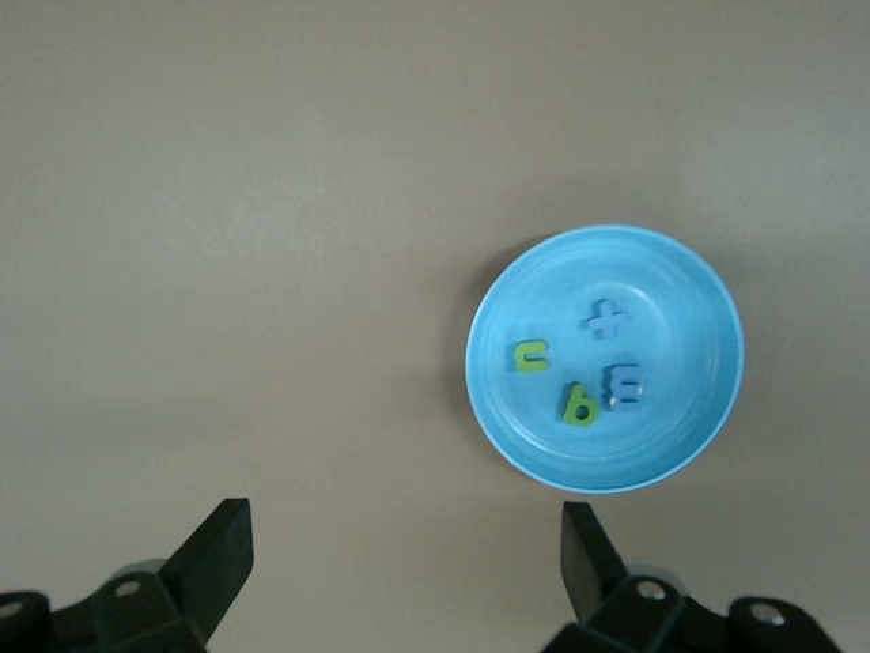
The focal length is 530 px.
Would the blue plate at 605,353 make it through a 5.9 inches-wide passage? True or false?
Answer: false
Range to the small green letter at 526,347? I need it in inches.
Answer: 15.5
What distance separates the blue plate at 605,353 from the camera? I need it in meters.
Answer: 0.401
